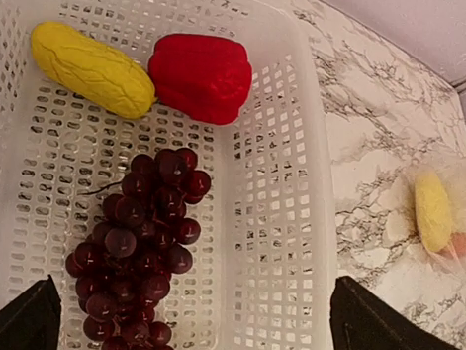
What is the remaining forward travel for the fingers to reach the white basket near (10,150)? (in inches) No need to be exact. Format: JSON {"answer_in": 6}
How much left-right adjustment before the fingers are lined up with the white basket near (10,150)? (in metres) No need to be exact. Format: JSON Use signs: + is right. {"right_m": -0.15}
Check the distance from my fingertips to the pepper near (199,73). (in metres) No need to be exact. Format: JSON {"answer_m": 0.21}
